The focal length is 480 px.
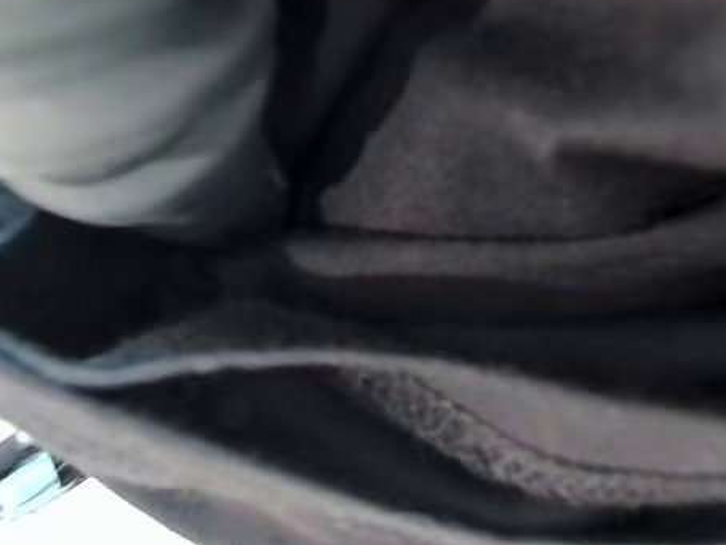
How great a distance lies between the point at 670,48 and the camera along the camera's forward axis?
69mm

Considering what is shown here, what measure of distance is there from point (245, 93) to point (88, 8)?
0.02 meters

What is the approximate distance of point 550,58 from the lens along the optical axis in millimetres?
69

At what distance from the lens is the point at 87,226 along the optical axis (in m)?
0.07

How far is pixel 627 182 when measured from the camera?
0.07 m

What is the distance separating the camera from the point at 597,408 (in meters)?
0.07

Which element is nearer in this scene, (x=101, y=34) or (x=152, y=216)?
(x=101, y=34)

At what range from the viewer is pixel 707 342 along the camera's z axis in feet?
0.24

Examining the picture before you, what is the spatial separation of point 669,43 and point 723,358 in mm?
46

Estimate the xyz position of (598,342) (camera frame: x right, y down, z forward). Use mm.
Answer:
(35, 11, 73)

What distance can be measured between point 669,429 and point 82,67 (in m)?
0.09

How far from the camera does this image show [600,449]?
75mm

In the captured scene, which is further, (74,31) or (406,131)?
(406,131)

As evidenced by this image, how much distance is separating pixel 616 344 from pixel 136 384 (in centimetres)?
7.2

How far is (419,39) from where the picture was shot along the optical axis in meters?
0.07

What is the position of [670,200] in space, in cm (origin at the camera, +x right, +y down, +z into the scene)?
(4.5, -1.1, 7.2)

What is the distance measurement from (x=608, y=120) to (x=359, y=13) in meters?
0.04

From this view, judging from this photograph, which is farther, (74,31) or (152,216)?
(152,216)

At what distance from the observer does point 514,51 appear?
6.8cm

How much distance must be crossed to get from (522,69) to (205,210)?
0.160ft

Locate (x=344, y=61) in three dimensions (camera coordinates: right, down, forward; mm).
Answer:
(-2, -27, 62)
